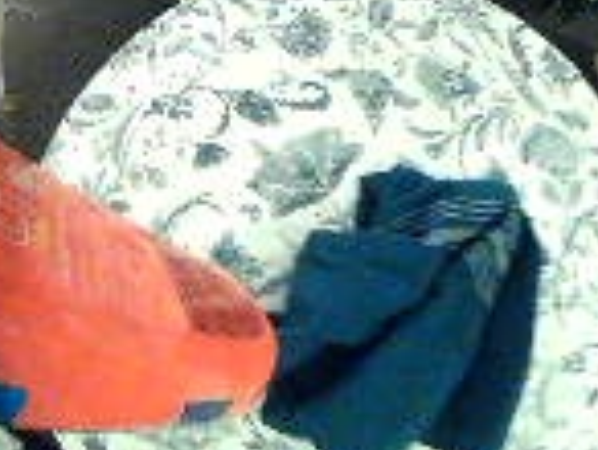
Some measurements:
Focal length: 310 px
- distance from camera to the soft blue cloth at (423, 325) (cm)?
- 23.9 centimetres
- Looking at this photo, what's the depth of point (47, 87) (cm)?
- 120.3 centimetres
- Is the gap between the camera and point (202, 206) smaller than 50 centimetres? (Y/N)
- Y
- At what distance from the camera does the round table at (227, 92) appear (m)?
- 0.331 metres
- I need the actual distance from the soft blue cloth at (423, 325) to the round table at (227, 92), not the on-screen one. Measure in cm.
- 31.4 centimetres
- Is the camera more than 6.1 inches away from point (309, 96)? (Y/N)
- Y
